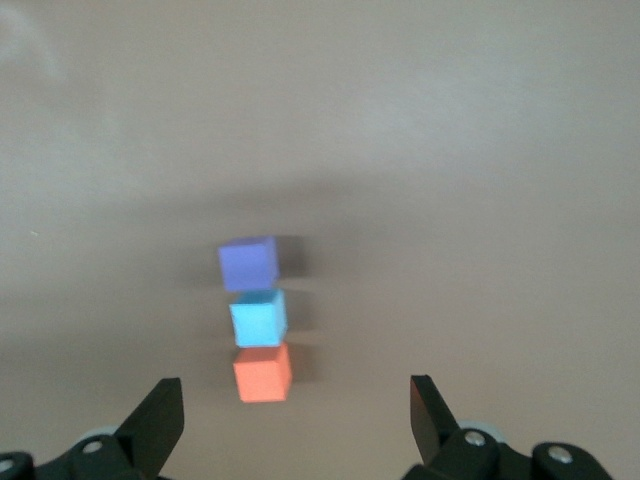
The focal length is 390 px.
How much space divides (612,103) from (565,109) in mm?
54

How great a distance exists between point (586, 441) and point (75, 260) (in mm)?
833

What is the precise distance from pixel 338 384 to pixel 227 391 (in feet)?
0.599

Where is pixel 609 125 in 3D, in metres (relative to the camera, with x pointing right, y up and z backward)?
(0.359, 0.145, -0.479)

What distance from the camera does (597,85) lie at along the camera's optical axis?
1.543 feet

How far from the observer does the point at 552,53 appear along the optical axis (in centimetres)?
46.7

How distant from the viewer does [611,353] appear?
54.6 cm

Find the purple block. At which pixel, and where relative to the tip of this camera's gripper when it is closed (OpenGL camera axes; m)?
(248, 263), offset (-0.086, 0.031, -0.341)

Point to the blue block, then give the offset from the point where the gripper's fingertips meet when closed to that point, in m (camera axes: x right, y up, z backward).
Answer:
(260, 318), offset (-0.073, -0.044, -0.359)

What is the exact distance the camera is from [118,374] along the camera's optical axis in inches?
25.21

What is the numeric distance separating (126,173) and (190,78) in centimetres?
16.6

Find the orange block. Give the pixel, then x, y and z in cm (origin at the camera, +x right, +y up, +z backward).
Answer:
[263,374], at (-8.3, -18.7, -54.2)

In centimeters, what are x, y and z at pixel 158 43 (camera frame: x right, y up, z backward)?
(-21.9, 26.4, -51.2)

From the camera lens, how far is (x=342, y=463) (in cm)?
63.7

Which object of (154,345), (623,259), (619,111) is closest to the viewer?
(619,111)

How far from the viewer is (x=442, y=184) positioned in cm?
51.7

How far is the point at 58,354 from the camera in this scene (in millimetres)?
644

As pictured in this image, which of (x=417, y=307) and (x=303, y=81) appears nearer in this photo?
(x=303, y=81)

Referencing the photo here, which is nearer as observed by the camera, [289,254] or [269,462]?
[289,254]

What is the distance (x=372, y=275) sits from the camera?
55.7cm
